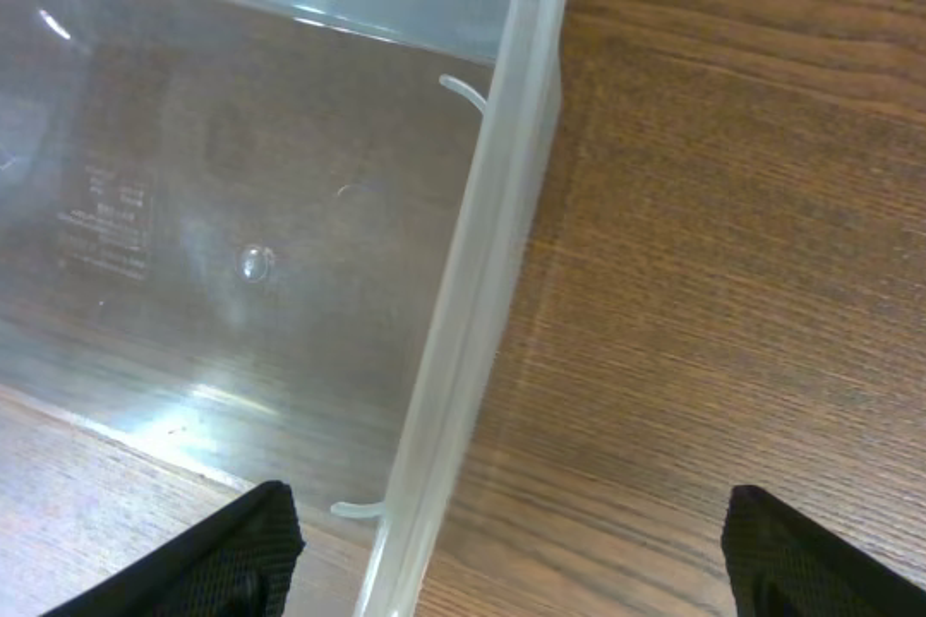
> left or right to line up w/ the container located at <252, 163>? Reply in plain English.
For the container located at <252, 163>, it's left.
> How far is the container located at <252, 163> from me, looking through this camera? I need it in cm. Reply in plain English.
The depth is 18.6 cm.
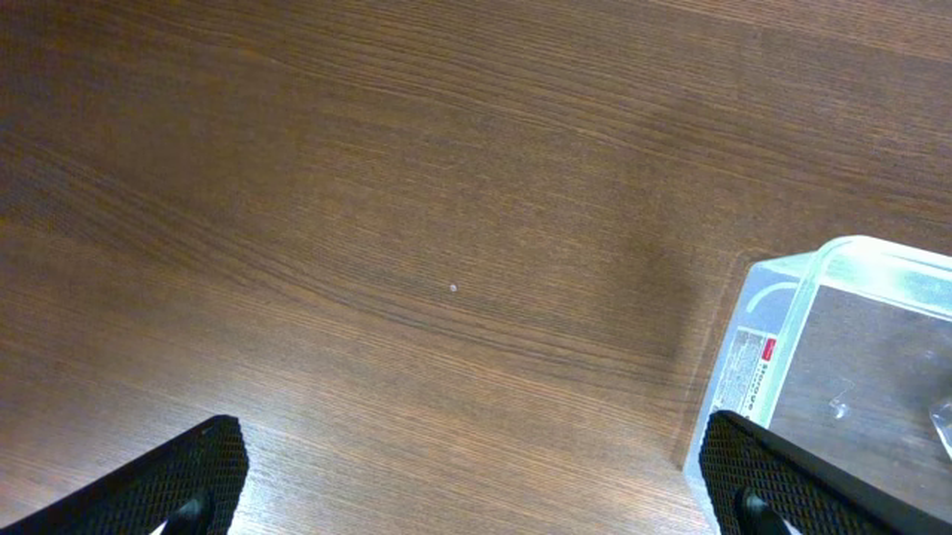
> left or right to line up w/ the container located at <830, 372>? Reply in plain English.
For the container located at <830, 372>, it's right.
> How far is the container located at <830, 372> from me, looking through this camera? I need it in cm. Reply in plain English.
The depth is 32.6 cm.
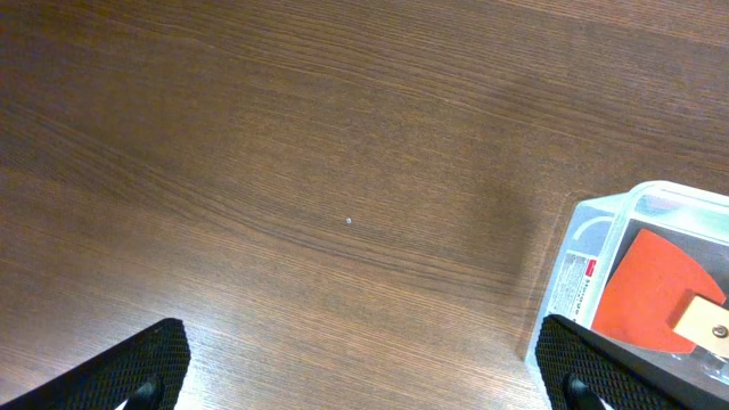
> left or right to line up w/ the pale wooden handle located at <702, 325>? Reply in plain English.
For the pale wooden handle located at <702, 325>, it's right.
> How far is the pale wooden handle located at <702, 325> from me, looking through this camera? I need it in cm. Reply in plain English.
The depth is 28.8 cm.
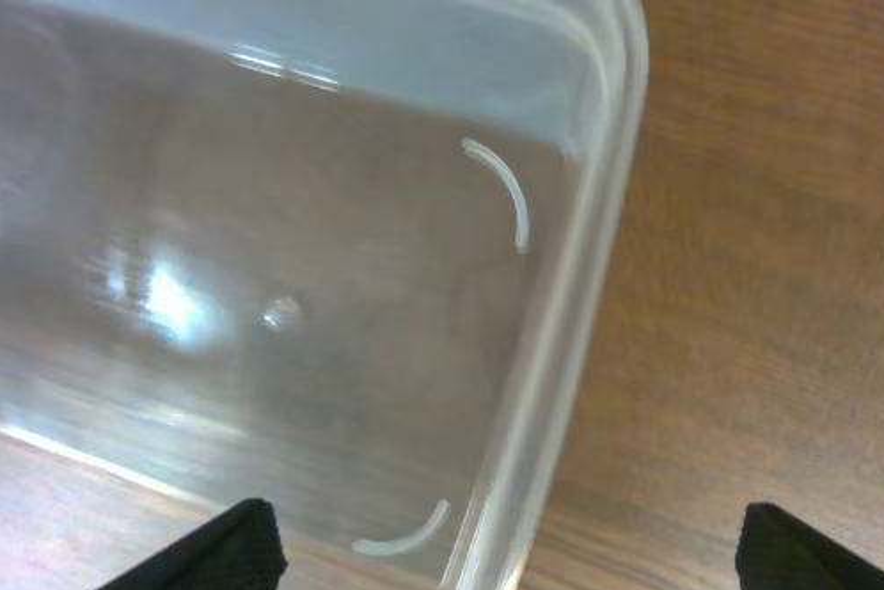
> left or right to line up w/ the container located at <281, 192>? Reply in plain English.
For the container located at <281, 192>, it's left.
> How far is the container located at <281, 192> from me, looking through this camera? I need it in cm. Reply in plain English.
The depth is 19.9 cm.
